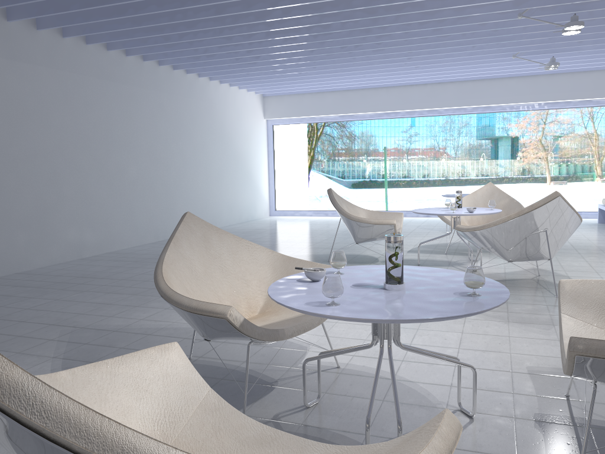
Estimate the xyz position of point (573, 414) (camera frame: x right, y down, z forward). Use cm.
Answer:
(103, 71, 199)

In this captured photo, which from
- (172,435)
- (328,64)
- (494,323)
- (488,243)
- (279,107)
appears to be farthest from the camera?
(279,107)

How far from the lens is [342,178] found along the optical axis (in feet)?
39.7

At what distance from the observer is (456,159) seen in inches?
440

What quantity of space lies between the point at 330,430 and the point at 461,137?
10.1m

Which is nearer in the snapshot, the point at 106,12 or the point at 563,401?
the point at 563,401

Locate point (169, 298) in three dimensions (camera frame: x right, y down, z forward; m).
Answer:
(-0.51, 0.28, 2.03)

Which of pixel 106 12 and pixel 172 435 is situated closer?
pixel 172 435

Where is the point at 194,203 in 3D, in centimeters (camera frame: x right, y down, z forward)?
(-171, -38, 829)

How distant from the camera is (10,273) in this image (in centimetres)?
516

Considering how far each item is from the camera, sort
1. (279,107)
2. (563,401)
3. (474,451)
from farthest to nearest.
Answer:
(279,107) > (563,401) > (474,451)

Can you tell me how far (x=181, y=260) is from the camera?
7.84ft

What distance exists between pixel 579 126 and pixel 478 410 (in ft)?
32.6

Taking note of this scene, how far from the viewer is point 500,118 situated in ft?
35.4

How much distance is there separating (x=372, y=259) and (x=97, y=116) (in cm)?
367

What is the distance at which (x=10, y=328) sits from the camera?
3.31 meters

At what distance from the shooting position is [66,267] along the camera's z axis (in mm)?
5464

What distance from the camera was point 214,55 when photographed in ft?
23.2

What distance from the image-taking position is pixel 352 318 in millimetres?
1469

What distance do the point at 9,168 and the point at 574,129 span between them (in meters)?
9.85

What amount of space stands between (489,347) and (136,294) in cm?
270

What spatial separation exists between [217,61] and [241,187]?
2884 mm

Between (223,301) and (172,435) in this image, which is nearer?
(172,435)
